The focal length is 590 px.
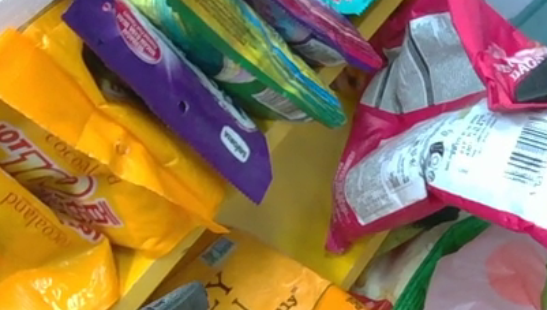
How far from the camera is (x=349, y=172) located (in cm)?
38.3

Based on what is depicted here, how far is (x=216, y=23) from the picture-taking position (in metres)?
0.278

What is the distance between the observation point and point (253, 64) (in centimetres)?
30.1

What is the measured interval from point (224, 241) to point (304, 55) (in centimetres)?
14.9

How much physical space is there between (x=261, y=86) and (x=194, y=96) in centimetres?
3.5

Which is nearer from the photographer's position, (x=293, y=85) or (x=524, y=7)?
(x=293, y=85)

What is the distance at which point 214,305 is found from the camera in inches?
15.13

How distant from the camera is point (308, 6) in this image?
0.329 metres

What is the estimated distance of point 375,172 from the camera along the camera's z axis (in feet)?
1.143

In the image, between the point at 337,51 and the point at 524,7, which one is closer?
the point at 337,51

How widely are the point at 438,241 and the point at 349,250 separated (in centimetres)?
7.7

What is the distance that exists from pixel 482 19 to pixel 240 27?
130mm

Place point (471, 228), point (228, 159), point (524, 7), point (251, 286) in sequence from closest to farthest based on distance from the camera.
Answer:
point (228, 159) < point (251, 286) < point (471, 228) < point (524, 7)

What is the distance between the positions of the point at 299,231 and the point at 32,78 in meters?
0.262

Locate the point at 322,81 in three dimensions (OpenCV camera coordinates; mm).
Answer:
(31, -44, 368)

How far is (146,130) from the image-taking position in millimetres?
292

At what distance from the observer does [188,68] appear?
296 millimetres

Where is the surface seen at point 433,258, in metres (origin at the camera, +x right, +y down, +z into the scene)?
(0.123, 0.079, 0.438)

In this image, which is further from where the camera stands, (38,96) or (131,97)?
(131,97)

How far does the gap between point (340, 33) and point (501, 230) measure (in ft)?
0.623

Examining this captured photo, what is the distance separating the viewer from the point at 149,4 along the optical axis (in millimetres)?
286

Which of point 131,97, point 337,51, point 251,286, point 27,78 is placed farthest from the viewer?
point 251,286

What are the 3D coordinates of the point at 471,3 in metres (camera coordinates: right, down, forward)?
(0.107, -0.082, 0.315)
